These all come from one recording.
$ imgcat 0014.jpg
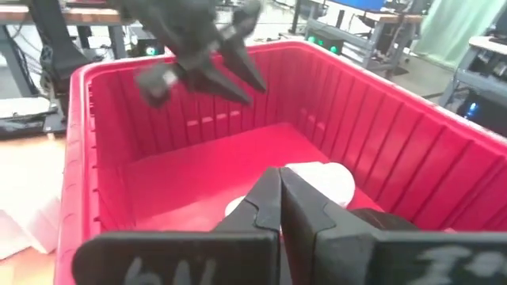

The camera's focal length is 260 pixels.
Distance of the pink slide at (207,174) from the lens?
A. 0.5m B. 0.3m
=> A
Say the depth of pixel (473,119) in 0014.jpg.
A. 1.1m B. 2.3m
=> B
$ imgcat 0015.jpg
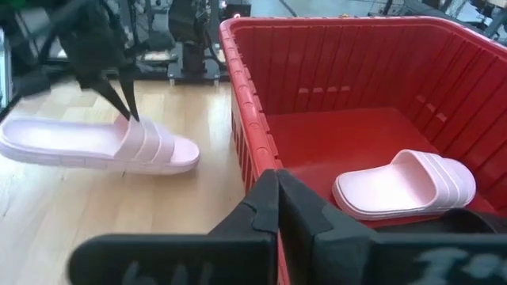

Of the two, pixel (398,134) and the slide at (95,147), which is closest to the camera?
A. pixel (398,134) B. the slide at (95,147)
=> B
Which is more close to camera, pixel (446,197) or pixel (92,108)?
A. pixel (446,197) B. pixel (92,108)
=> A
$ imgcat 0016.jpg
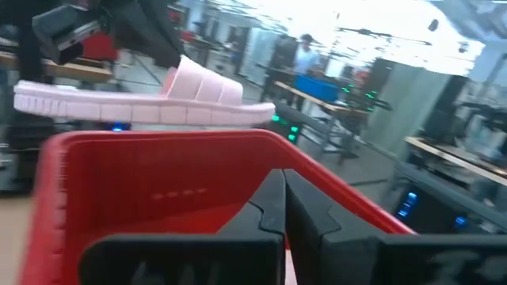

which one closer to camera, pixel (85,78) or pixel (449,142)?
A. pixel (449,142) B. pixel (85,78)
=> B
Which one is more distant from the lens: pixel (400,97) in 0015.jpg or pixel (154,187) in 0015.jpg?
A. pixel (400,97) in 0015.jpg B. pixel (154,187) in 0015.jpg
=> A
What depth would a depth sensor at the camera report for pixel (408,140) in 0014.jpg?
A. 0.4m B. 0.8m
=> A
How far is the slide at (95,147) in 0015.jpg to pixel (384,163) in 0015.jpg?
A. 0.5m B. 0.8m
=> A
